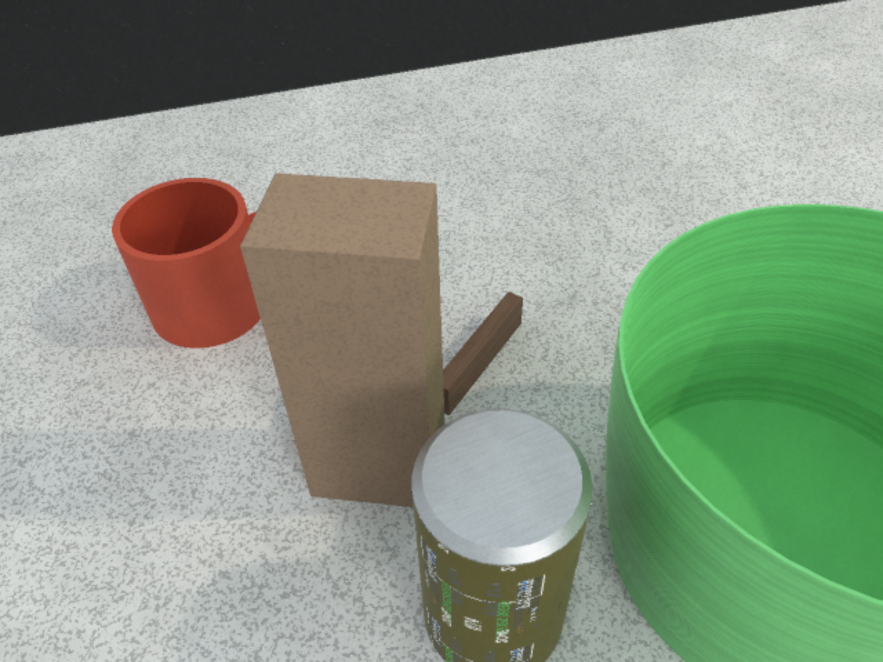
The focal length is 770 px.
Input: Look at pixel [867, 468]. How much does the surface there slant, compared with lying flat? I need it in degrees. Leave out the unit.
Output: 0
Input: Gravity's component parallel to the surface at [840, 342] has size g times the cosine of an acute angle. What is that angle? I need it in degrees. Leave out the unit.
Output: 7
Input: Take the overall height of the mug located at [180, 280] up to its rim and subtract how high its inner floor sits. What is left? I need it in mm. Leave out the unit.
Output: 67
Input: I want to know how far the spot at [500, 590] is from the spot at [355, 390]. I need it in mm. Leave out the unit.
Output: 110
